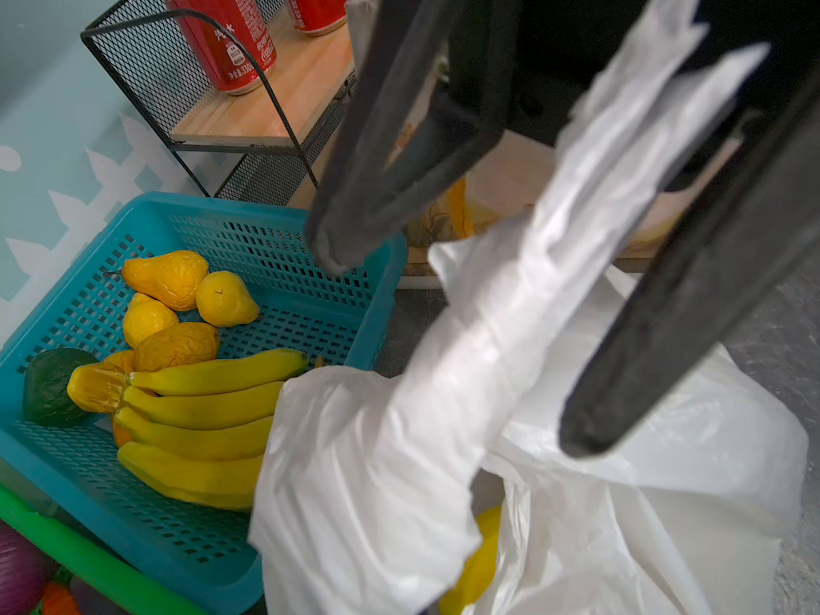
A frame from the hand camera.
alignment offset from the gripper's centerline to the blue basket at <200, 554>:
4.0 in to the left / 5.3 in down
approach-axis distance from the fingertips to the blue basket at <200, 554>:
3.3 in
